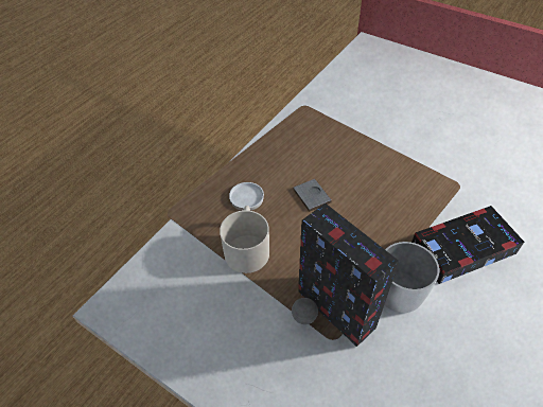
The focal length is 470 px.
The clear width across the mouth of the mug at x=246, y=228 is 82 mm.
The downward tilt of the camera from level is 50 degrees.
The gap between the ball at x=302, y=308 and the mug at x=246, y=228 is 101 mm.
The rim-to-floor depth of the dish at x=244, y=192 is 8 mm.
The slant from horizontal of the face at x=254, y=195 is 1 degree.
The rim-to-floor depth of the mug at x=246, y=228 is 74 mm.
